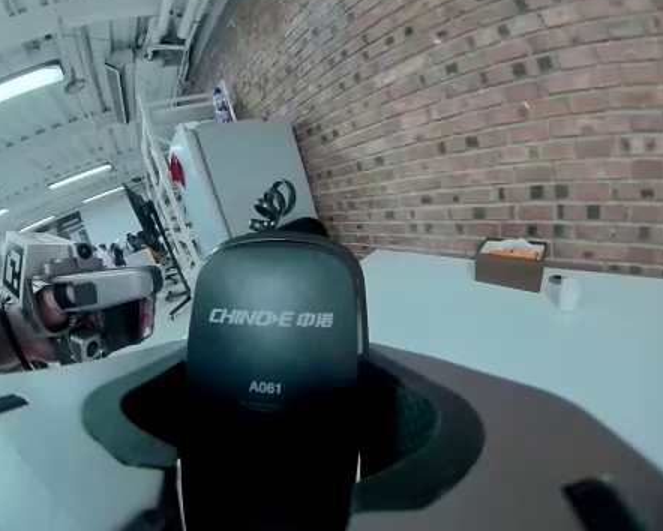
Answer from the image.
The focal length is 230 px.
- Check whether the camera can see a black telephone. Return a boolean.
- True
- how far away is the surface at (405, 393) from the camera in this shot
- 7.5 centimetres.
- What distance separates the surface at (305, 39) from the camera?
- It's 75.8 centimetres away.
